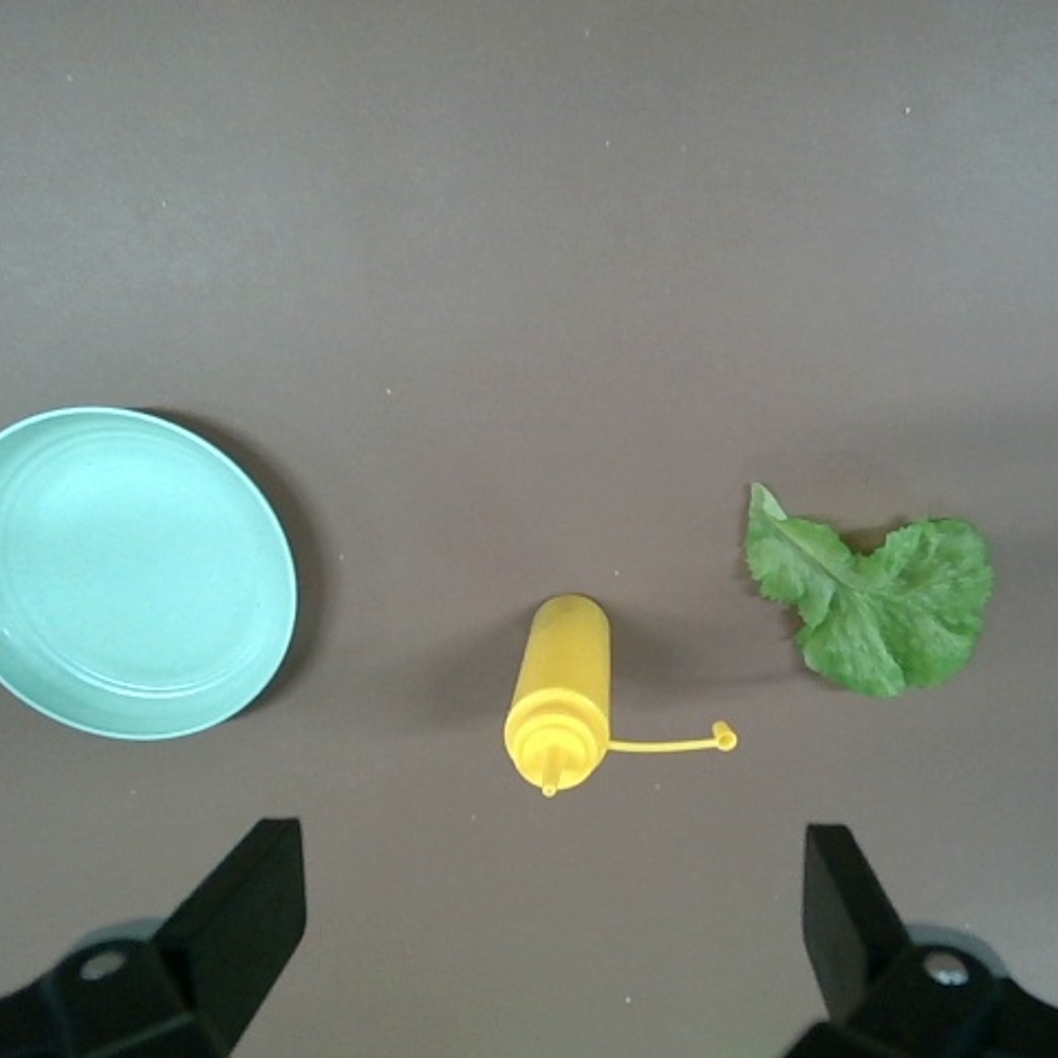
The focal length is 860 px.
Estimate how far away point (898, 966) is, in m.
0.107
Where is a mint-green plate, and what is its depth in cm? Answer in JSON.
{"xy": [117, 571], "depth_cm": 49.7}
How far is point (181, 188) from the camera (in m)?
0.448
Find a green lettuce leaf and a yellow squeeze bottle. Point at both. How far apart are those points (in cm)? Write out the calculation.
Green lettuce leaf: pixel (880, 598), depth ≈ 50.3 cm
Yellow squeeze bottle: pixel (558, 695), depth ≈ 38.3 cm
Difference across the image ≈ 18.5 cm
Depth difference = 50.3 − 38.3 = 12.0 cm
Total distance = √(difference across the image² + depth difference²) = √(18.5² + 12.0²) = 22.1 cm
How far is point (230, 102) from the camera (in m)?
0.437
